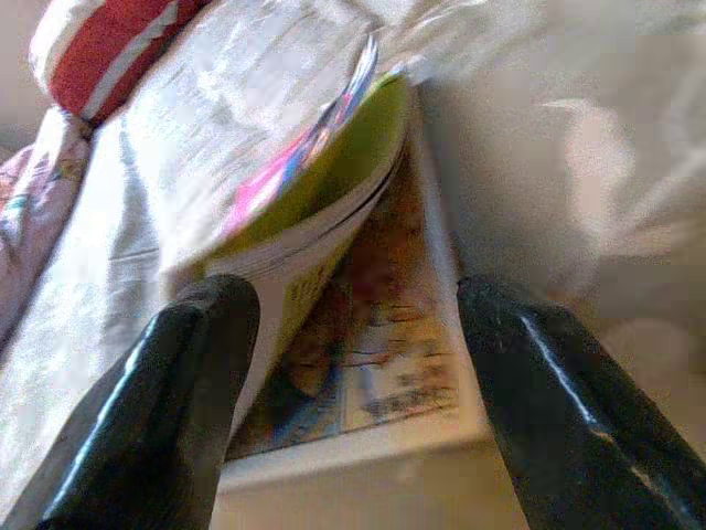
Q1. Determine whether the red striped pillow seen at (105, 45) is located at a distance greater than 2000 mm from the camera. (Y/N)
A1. N

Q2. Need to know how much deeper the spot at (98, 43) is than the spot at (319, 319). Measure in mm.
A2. 710 mm

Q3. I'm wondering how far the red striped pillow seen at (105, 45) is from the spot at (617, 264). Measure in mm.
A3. 1058 mm

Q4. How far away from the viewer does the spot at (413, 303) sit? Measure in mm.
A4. 152 mm

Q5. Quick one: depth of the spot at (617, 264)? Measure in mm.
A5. 117 mm

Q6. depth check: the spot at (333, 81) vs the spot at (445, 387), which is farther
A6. the spot at (333, 81)

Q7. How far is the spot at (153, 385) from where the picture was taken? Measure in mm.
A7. 61 mm

